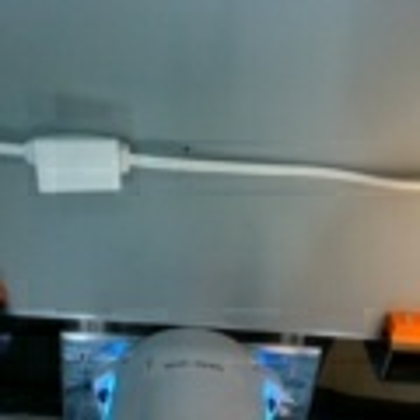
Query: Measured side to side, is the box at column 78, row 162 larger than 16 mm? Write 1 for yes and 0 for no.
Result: 1
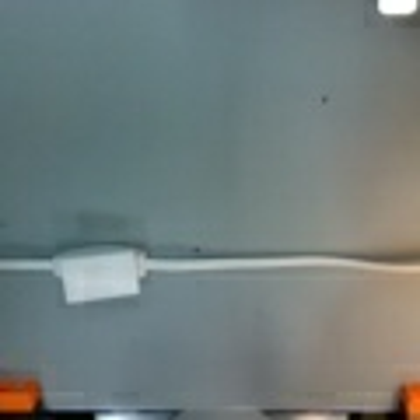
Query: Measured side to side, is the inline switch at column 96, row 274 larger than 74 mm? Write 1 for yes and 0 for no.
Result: 0
